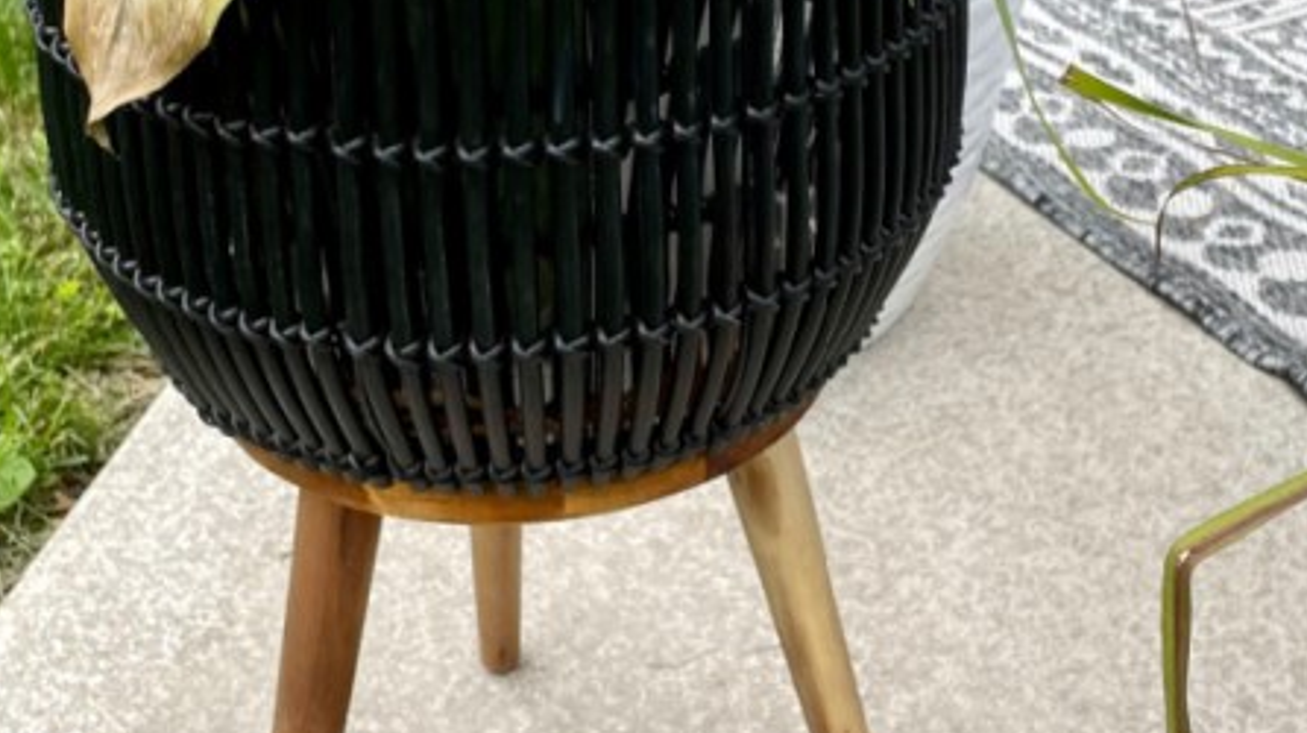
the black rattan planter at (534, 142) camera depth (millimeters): 1112
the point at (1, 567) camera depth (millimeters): 1624
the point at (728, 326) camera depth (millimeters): 1173
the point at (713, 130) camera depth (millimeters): 1131
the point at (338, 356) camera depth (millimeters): 1152
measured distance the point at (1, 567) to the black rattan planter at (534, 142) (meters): 0.603
